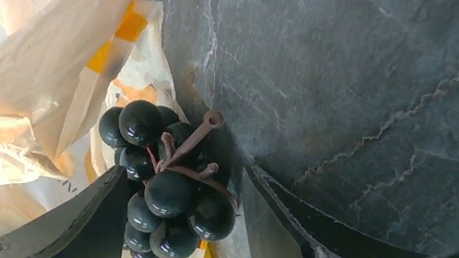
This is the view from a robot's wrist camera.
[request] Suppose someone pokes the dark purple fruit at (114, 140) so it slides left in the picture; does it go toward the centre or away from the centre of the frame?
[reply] Away from the centre
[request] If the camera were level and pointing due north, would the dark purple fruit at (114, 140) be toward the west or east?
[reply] West
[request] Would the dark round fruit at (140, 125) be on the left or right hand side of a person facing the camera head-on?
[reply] Right
